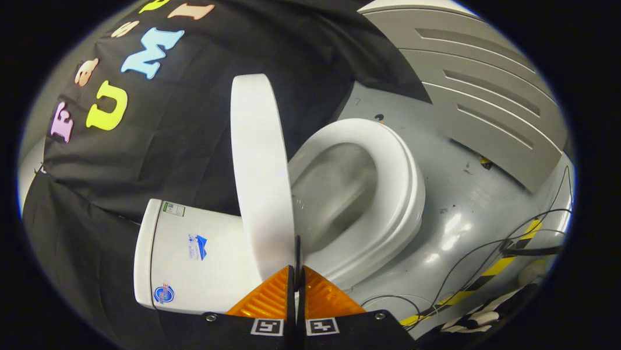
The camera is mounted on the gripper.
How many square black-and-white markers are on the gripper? Two markers
What is the depth value of pixel <189, 230>? ~40.0 cm.
Could you estimate how far pixel <168, 134> is from the camera? ~78.2 cm.
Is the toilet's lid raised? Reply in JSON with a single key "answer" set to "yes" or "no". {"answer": "yes"}
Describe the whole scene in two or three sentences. A white toilet stands on a shiny grey floor, seen through a wide fisheye lens. Behind it hangs black fabric with colourful letters on it, and to the right are a grey slotted panel, cables and yellow-and-black striped tape. The orange tips of a gripper show at the bottom edge.
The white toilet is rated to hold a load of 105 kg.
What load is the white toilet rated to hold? The white toilet is rated to hold 105 kg.
How far does the camera sit from the seat seen at <392, 164>? ~28.2 cm.
